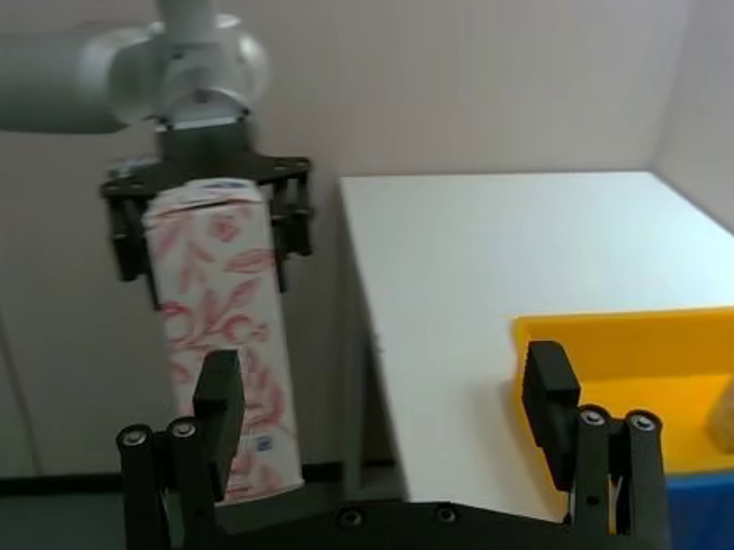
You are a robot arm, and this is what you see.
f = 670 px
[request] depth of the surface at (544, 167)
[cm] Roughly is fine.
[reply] Estimated at 100 cm.
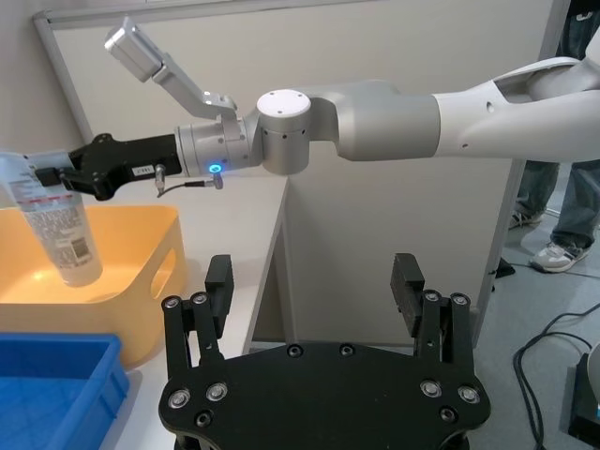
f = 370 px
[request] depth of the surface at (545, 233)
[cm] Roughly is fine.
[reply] Estimated at 188 cm.
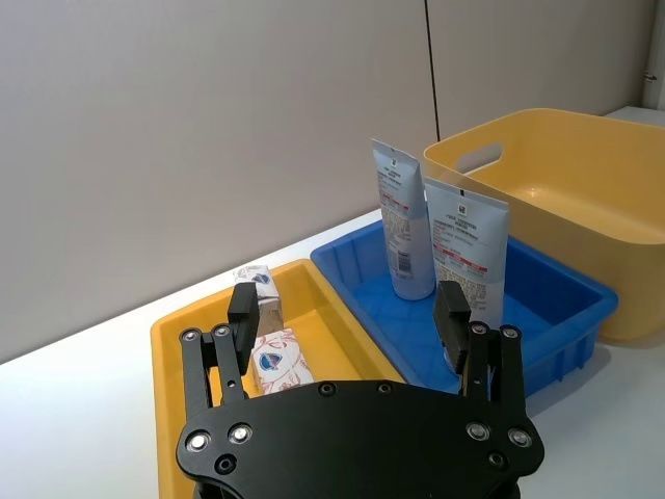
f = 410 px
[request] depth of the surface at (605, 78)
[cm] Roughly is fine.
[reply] Estimated at 72 cm.
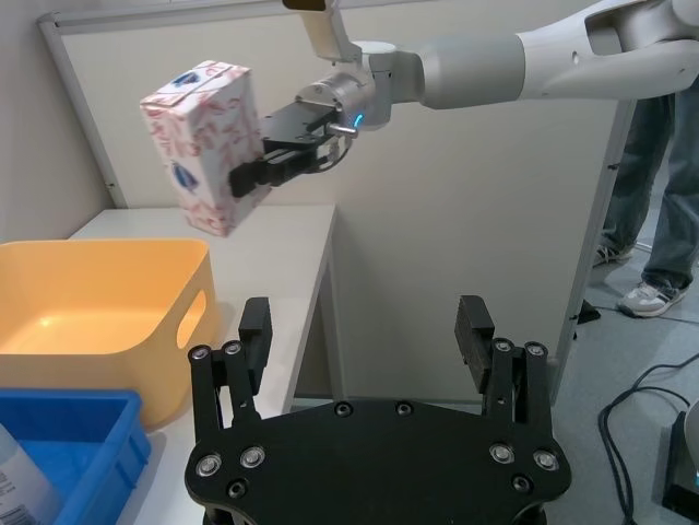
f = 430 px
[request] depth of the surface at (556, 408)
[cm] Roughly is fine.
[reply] Estimated at 129 cm.
